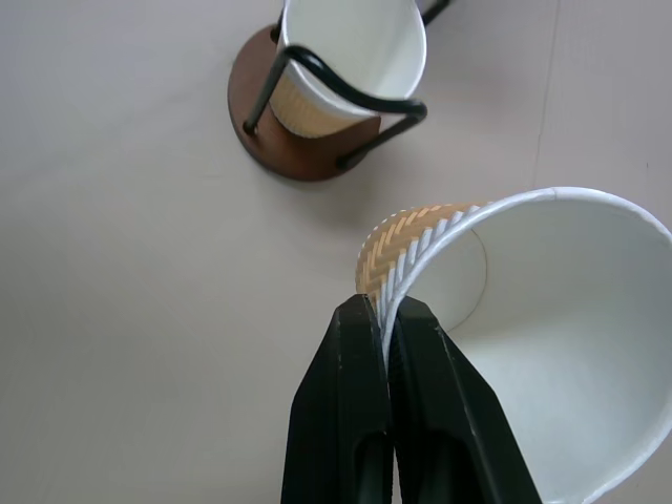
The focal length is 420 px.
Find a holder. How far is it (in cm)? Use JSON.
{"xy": [299, 158], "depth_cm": 27.6}
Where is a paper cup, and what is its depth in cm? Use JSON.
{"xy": [570, 383], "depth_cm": 10.7}
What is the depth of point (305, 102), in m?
0.212
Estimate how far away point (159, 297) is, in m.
0.256
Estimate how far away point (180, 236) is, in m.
0.258
